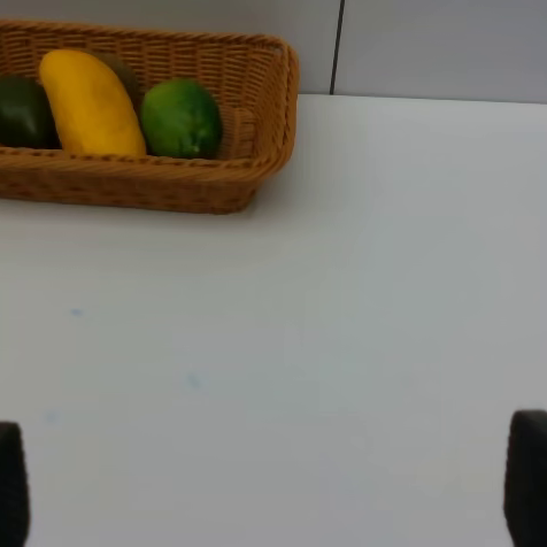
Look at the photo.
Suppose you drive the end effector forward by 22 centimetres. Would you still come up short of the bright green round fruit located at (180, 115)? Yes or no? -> Yes.
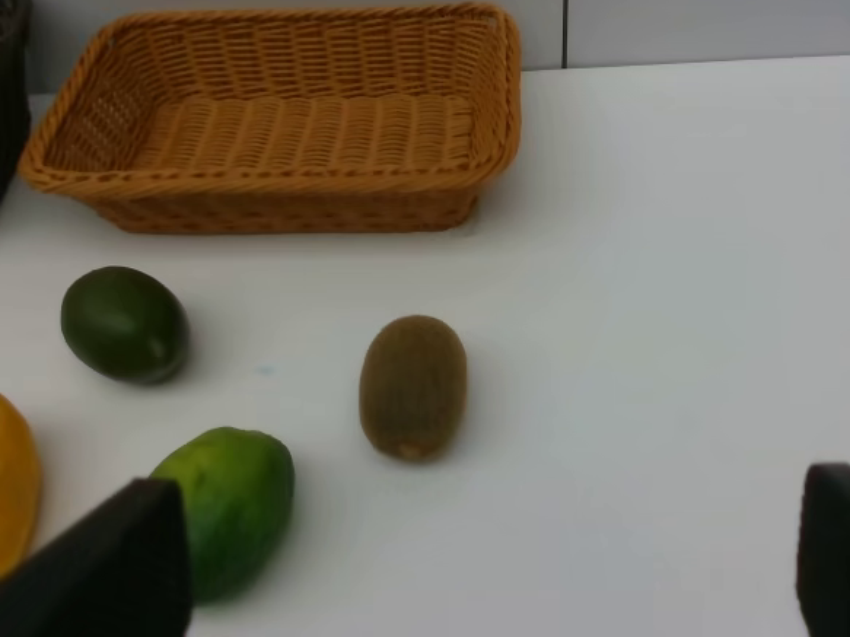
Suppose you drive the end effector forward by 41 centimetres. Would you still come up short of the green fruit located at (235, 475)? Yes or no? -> No.
